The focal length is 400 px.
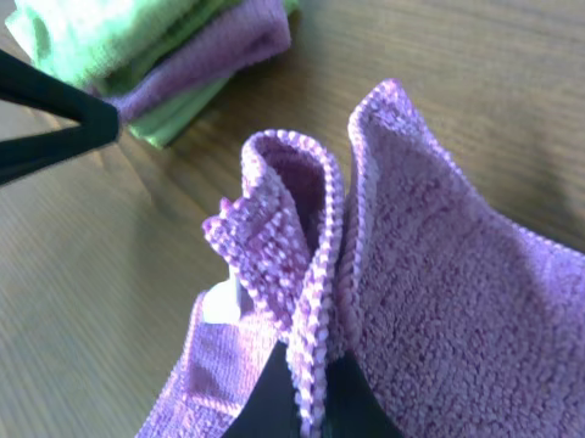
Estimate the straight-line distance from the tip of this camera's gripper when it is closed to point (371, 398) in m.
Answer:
0.04

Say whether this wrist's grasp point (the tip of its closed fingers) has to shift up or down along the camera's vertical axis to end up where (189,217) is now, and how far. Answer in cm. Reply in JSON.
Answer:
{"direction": "up", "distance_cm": 3.6}

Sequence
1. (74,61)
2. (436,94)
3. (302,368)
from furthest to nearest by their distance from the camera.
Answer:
(74,61)
(436,94)
(302,368)

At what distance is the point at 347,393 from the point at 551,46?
218 mm

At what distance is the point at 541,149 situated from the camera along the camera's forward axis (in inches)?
7.08

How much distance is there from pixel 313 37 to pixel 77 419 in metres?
0.28

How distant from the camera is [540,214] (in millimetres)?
169

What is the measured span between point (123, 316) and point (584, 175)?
0.824 feet

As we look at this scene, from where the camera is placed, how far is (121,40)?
237mm

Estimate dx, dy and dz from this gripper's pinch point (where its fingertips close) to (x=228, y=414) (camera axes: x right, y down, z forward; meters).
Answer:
(-0.030, 0.049, 0.074)

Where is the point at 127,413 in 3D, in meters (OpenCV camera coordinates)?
(-0.088, 0.103, 0.212)

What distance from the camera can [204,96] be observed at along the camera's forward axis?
0.902 feet

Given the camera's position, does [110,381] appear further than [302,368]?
Yes

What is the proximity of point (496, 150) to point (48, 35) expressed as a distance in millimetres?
279

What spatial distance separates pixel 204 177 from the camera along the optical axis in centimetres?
25.7

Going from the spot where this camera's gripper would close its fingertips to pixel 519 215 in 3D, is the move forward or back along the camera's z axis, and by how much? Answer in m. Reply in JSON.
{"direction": "forward", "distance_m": 0.077}

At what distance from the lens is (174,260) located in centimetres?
24.0

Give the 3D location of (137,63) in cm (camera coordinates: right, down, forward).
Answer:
(-9.7, -9.7, 24.8)

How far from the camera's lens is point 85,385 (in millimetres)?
229

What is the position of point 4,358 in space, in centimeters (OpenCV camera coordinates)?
(-19.0, 9.2, 26.4)

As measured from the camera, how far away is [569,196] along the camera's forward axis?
0.17 m

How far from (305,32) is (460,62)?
4.38 inches

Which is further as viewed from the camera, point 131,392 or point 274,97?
point 274,97

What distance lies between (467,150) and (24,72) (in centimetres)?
19.9

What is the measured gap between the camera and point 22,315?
273 mm

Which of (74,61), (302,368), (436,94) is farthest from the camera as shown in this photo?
(74,61)

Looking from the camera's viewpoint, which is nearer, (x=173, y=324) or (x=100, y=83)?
(x=173, y=324)
